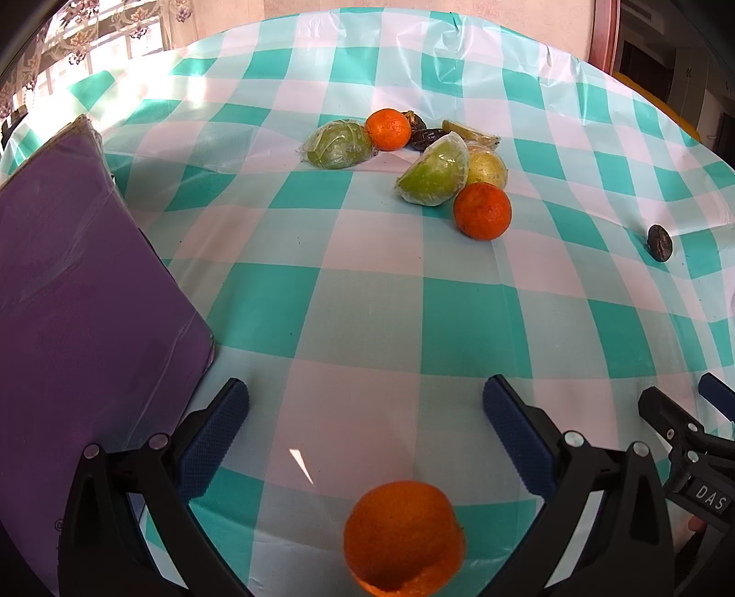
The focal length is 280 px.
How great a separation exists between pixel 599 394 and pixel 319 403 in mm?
143

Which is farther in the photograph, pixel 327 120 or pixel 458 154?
pixel 327 120

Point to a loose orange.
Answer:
(403, 536)

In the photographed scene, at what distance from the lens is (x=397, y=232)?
17.5 cm

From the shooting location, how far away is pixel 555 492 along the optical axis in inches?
1.77

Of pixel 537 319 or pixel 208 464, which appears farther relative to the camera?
pixel 537 319

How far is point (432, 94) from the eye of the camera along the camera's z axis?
265 millimetres

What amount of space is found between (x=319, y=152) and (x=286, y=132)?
0.064m

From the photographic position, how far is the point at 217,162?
0.728 feet

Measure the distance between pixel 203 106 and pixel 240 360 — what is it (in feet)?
0.941

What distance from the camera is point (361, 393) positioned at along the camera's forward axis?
0.377 feet

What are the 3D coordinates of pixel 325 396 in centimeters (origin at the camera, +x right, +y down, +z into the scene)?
(-1.7, 4.0, 11.5)

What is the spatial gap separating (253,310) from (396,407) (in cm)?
8.6

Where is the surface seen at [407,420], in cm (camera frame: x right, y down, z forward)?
(1.6, 4.9, 10.8)

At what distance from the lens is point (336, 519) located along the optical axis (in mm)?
83

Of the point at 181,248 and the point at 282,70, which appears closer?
the point at 181,248

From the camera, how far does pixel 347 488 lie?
0.091 m

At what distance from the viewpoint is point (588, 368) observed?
0.379ft
